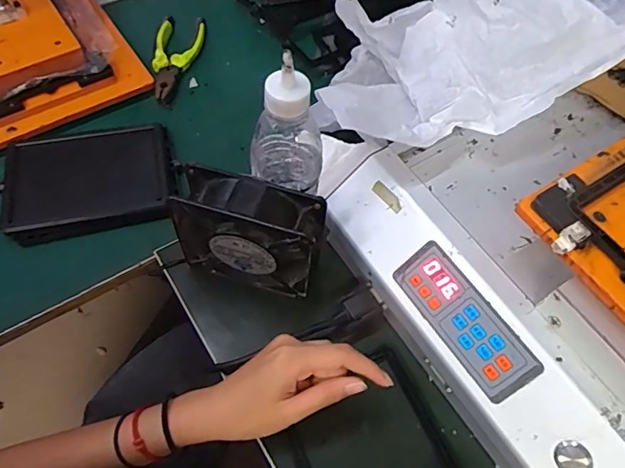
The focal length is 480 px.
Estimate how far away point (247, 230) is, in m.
0.399
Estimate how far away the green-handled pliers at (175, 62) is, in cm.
61.7
